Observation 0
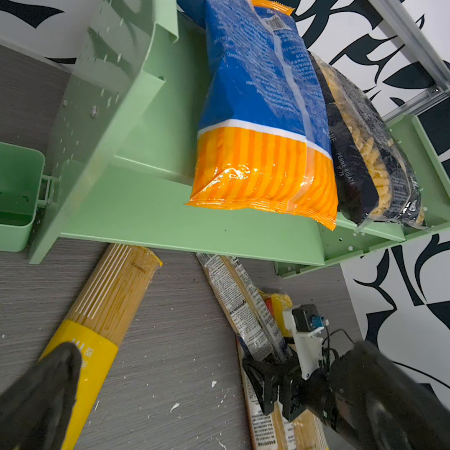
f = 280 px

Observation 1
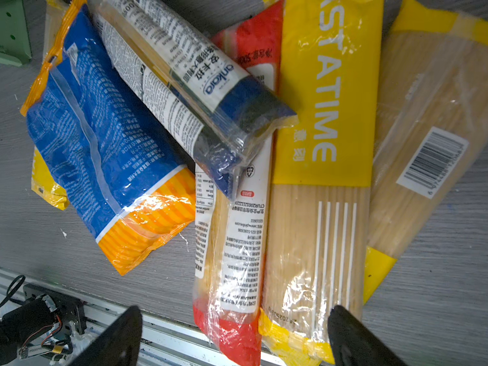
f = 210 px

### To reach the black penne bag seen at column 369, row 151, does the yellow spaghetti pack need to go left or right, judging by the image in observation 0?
right

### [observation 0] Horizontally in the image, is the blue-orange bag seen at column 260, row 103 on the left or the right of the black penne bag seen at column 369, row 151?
left

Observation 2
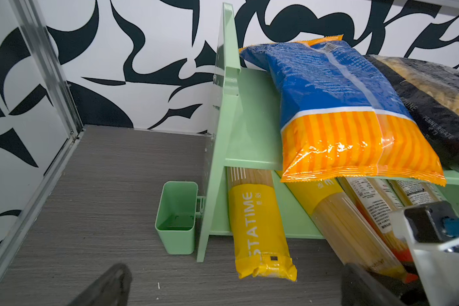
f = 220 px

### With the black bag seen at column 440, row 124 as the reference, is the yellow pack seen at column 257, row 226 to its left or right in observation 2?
left

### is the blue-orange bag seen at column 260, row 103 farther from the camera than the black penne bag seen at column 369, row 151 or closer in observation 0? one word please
closer

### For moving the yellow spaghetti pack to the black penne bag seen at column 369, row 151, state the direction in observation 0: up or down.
up

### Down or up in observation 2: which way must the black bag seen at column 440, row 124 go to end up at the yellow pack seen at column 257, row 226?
down

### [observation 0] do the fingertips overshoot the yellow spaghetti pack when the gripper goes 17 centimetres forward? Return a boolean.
false

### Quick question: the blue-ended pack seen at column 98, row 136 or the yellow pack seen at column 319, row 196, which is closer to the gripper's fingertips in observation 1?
the yellow pack

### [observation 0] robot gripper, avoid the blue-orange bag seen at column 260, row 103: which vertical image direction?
down

